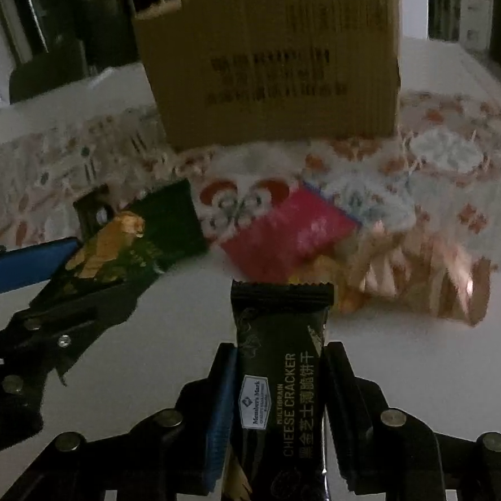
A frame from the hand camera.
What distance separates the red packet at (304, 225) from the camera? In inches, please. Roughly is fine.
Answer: 8 in
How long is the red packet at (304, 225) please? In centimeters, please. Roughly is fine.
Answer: 7 cm
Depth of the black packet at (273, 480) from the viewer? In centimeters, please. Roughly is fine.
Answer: 9 cm
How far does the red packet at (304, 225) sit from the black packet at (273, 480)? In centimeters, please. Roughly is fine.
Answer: 15 cm
